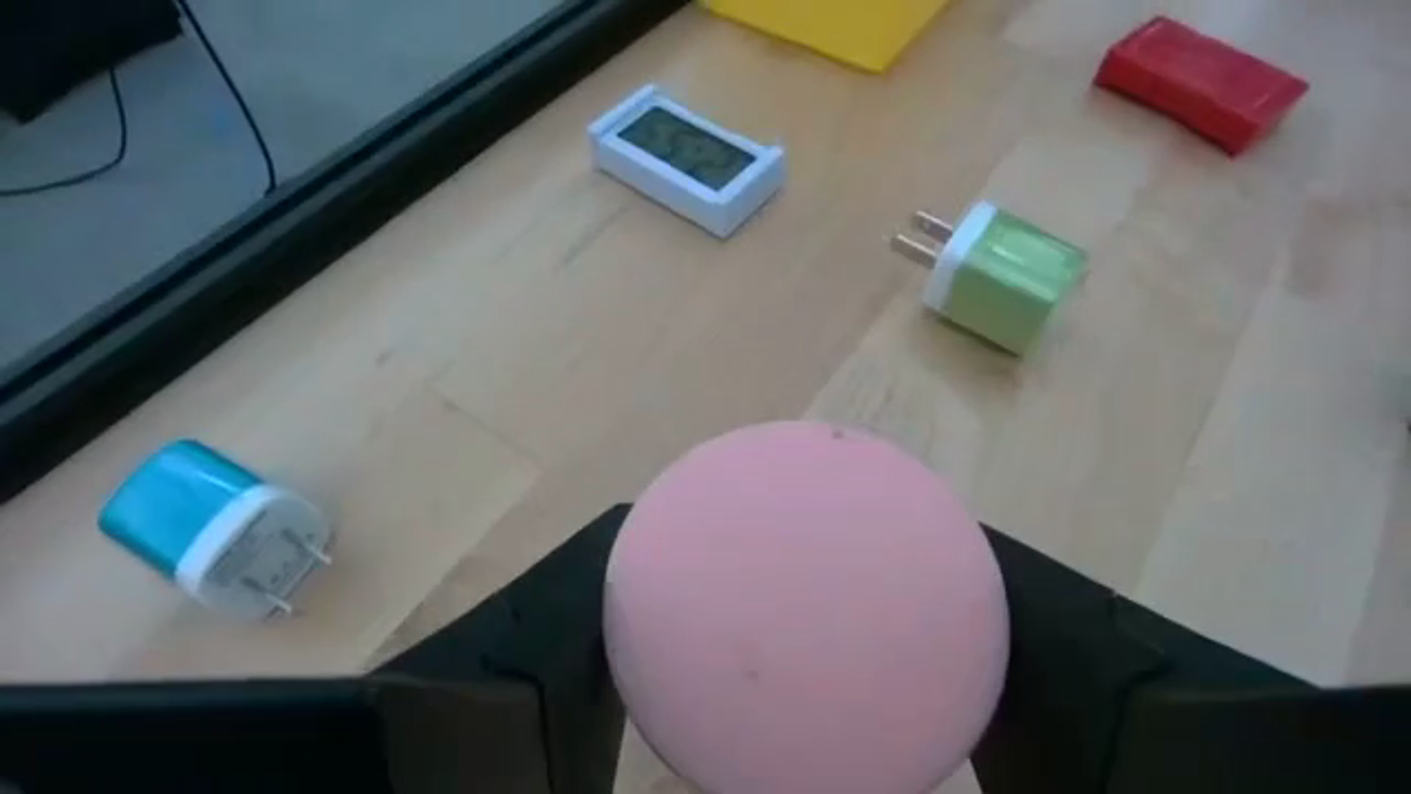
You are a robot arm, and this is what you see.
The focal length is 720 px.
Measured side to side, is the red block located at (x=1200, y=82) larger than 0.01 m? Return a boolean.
true
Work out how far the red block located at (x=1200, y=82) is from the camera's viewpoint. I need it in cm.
25.7 cm
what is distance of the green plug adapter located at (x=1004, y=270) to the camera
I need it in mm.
196 mm
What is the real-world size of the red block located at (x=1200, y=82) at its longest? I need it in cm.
6.3 cm
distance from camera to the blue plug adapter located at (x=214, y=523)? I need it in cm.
15.5 cm
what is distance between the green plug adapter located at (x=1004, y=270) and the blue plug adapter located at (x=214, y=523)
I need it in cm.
20.4 cm
